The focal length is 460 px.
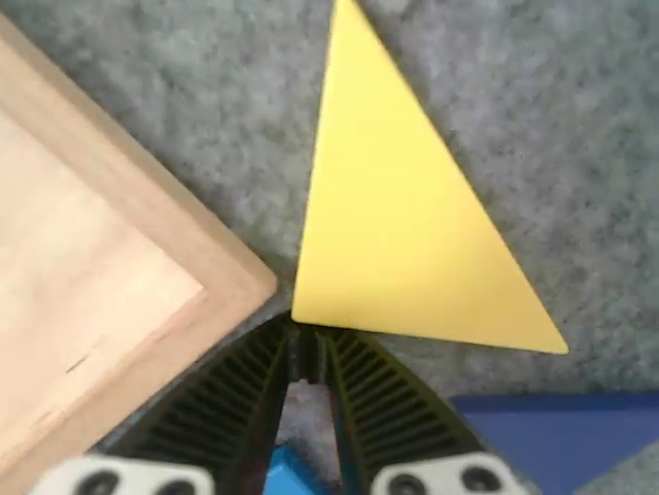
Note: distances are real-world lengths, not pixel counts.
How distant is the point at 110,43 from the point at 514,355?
118 mm

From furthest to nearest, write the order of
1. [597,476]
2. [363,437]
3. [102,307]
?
[597,476], [102,307], [363,437]

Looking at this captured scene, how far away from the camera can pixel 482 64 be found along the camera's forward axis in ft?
0.312

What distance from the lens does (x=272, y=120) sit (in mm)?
97

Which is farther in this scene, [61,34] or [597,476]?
[597,476]

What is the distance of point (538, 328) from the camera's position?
112mm

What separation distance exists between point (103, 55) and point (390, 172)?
0.061 meters

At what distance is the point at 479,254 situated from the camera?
0.105 metres

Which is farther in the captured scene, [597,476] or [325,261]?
[597,476]

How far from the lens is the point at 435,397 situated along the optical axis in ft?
0.305

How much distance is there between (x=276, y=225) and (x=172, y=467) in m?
0.052

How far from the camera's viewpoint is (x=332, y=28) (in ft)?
0.299

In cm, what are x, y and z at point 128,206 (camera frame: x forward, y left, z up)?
(9.5, 4.3, 0.8)

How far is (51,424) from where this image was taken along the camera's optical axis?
0.381 ft

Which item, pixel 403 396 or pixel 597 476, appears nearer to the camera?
pixel 403 396

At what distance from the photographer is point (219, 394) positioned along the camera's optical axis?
9.4 centimetres

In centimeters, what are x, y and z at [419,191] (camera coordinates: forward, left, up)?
(9.9, -1.7, 1.2)

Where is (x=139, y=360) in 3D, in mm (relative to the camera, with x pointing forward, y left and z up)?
(107, 46, -26)

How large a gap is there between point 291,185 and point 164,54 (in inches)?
1.40

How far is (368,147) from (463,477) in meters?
0.062

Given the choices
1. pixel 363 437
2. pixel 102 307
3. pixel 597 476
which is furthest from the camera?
pixel 597 476

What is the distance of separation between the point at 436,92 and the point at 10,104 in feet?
0.270

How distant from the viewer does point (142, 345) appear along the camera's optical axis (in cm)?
10.9
